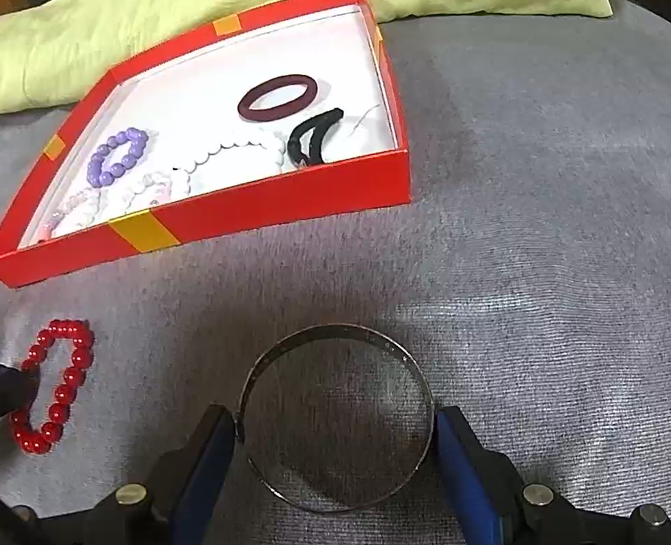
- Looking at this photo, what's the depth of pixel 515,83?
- Looks like 23.6 centimeters.
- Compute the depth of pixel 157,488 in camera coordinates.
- It's about 7.2 centimeters away.
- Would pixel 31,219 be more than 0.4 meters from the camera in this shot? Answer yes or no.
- no
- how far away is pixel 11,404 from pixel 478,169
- Around 24.8 centimeters.
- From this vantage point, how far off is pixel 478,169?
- Looks like 18.8 centimeters.
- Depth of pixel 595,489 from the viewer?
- I'd say 9.7 centimeters.
